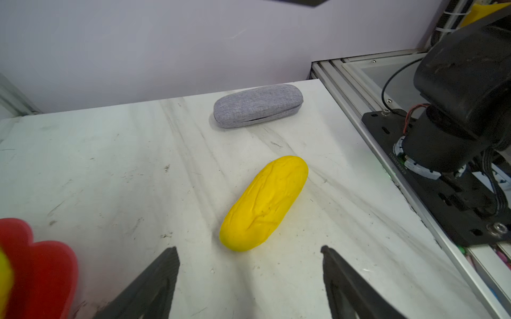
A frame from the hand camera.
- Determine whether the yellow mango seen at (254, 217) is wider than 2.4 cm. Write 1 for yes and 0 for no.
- 1
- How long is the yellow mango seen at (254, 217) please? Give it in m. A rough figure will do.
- about 0.12 m
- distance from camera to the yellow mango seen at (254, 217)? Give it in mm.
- about 166 mm
